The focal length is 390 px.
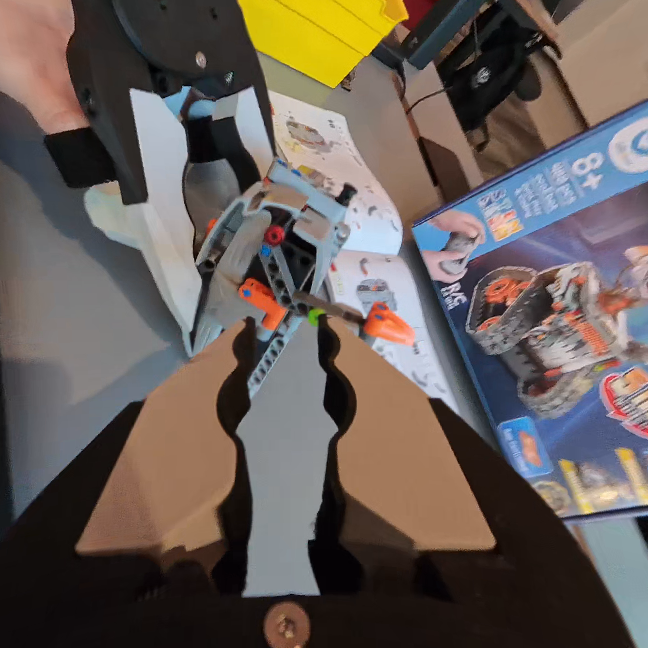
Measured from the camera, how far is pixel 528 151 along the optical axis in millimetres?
4038

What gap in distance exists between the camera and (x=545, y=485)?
1.180 feet

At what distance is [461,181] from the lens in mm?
645

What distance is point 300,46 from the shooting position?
0.430 meters

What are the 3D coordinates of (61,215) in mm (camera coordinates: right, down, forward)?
(-156, -63, 224)

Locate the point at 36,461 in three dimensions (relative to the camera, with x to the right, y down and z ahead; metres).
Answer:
(-0.136, 0.065, 0.168)

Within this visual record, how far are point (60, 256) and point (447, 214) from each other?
0.352 m

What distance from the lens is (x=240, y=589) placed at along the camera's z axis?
200 mm

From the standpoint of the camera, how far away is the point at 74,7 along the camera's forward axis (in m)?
0.137

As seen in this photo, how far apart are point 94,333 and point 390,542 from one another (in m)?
0.204

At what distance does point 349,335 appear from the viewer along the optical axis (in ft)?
0.401

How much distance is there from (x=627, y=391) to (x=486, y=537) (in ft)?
1.180

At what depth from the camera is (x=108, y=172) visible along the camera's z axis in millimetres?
162

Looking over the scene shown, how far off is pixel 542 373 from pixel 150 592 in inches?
15.17

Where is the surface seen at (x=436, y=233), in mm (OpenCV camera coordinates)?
(114, -92, 425)

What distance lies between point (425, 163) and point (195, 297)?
504mm

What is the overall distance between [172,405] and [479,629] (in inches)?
2.84

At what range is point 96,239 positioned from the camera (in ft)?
0.761
